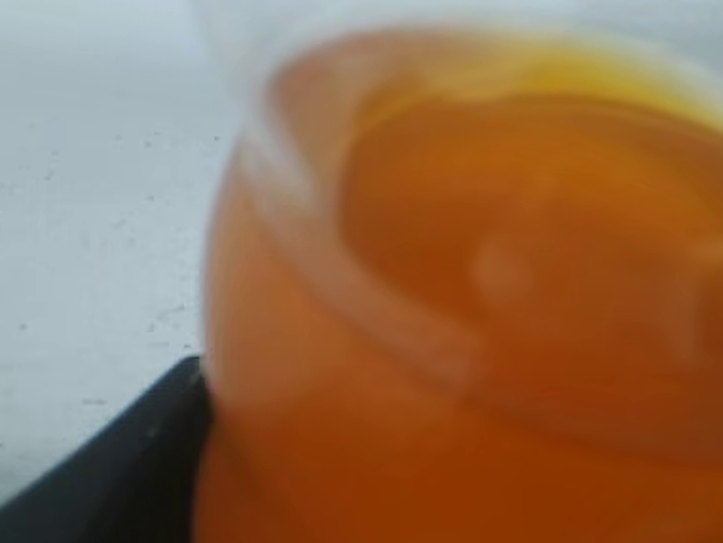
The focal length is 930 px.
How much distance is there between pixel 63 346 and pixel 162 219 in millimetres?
37

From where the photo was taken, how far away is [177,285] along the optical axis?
0.18 m

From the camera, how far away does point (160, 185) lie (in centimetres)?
19.8

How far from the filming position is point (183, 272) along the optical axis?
0.18 metres

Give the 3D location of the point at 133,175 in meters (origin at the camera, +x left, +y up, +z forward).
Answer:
(0.047, 0.020, 0.199)

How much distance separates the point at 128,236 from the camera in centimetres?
18.5

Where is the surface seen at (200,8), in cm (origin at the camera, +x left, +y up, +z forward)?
(4.5, 7.4, 26.2)

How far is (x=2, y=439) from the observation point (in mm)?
147

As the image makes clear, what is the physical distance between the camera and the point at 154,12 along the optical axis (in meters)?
0.26

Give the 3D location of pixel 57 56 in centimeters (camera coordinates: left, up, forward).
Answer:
(7.4, 5.3, 23.2)

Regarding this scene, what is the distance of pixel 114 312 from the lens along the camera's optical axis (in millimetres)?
170

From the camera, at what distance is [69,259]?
17.9 centimetres

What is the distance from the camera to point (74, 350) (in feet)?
0.53
